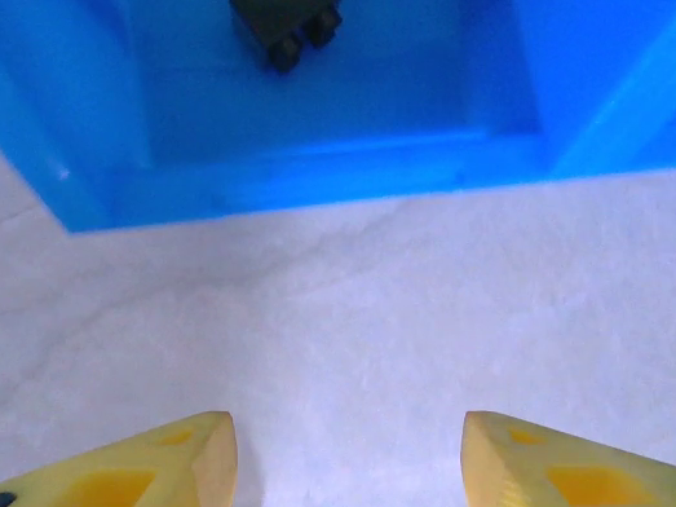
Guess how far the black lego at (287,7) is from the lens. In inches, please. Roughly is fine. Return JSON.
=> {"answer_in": 6}
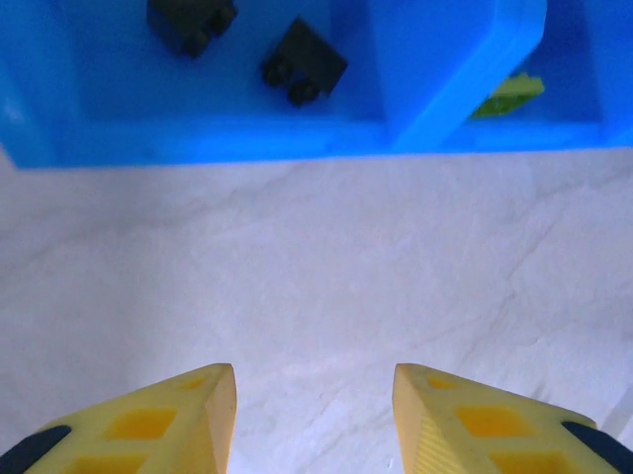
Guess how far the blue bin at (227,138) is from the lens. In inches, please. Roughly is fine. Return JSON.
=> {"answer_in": 6}
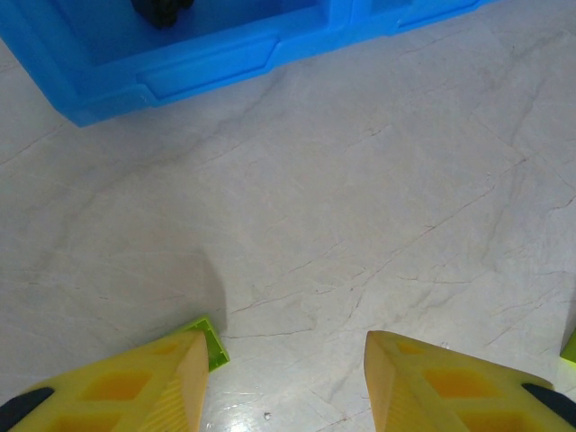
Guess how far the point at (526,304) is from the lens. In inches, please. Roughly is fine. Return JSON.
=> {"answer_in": 11}
